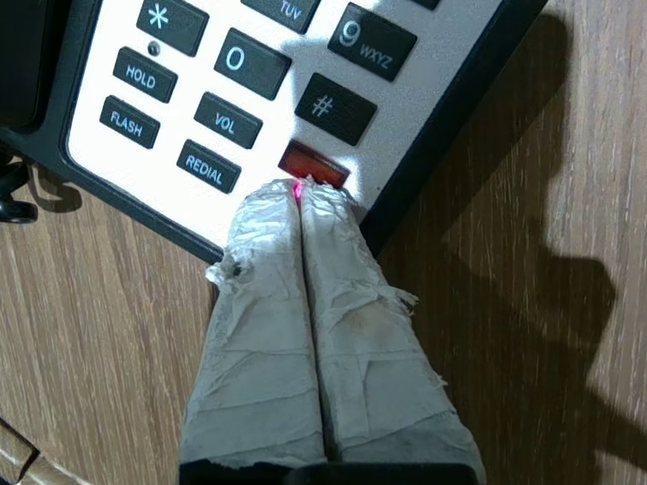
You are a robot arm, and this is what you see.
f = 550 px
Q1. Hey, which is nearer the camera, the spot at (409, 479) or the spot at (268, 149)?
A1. The spot at (409, 479).

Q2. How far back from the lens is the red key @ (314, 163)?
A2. About 11.9 cm.

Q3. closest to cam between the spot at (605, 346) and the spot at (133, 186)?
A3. The spot at (133, 186).

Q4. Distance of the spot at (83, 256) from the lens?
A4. About 17.9 cm.

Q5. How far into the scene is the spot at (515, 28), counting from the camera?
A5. About 10.2 cm.

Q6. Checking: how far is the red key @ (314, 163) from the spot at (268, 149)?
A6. About 1.0 cm.

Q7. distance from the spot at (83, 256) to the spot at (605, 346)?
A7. About 15.9 cm.

